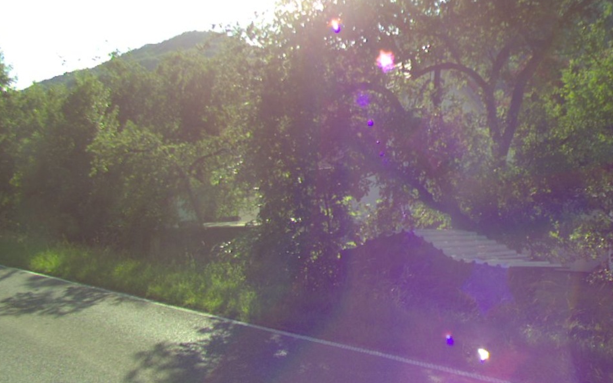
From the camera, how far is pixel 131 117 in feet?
80.3

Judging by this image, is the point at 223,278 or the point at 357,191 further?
the point at 223,278

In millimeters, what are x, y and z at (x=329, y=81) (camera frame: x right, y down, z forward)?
(427, -1886, 11602)

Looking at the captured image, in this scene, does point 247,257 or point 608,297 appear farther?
point 608,297

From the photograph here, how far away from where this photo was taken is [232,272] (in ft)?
40.1

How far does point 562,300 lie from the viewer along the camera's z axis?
1414 centimetres

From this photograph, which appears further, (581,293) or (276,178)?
(581,293)

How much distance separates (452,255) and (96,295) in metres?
5.00

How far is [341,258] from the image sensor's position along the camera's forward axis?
34.7 ft

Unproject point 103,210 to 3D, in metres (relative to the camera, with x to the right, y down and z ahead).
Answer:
(-5.34, 0.47, 18.39)

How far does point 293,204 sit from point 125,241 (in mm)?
6247

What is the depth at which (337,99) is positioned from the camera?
10.5m

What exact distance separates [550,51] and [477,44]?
1.32m

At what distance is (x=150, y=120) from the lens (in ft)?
83.9

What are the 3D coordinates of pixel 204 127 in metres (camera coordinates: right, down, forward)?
(-3.33, -2.09, 22.40)

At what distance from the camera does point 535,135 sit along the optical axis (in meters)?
12.9

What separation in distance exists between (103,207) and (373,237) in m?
9.97

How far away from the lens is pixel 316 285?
10.2 m

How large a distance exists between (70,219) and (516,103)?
11.9 metres

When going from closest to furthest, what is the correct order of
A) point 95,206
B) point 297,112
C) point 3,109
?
point 297,112 → point 95,206 → point 3,109

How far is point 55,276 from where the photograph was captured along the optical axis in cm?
1198

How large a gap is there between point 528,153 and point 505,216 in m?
1.38

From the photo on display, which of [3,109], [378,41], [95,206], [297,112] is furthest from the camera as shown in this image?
[3,109]
